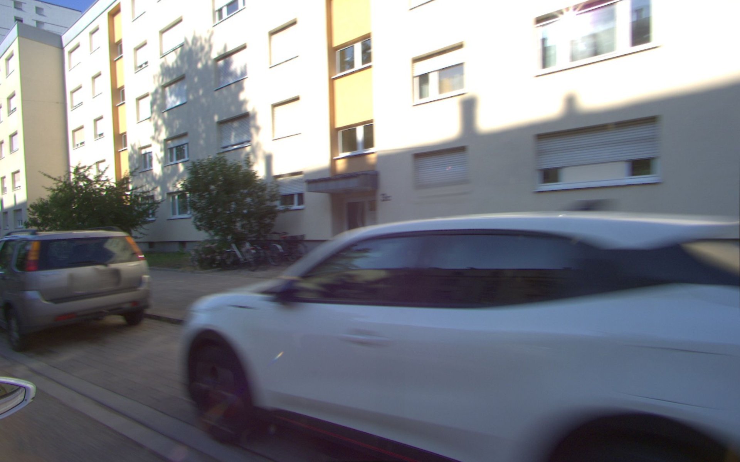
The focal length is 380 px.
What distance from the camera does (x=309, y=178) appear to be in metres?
14.1

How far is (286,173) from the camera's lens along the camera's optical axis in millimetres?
14947

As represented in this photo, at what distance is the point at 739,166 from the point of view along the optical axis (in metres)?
7.33

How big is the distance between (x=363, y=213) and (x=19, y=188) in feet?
102

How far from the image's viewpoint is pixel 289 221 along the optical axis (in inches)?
584

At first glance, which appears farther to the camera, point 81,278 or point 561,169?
point 561,169

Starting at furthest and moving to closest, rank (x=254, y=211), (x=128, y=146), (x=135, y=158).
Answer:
1. (x=128, y=146)
2. (x=135, y=158)
3. (x=254, y=211)

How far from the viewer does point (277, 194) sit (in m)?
13.8

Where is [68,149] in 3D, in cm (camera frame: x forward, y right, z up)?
(2897, -2308, 652)

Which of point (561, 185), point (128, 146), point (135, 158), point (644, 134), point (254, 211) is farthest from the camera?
point (128, 146)

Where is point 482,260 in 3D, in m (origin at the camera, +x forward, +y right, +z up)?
(1.79, 0.53, -0.10)

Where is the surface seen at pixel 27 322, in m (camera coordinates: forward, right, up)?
(4.81, -4.36, -1.03)

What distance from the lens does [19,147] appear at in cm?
2868

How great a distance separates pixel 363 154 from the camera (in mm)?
13022

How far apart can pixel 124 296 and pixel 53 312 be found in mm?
837

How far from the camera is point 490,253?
1815mm

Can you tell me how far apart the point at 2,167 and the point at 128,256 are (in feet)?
125

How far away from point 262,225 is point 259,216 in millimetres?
763

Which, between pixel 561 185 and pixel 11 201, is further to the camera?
pixel 11 201

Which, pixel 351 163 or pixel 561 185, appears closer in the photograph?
pixel 561 185

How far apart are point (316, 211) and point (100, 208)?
11.1 meters

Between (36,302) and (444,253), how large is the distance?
546 cm

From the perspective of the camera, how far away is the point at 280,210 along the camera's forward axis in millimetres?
14334
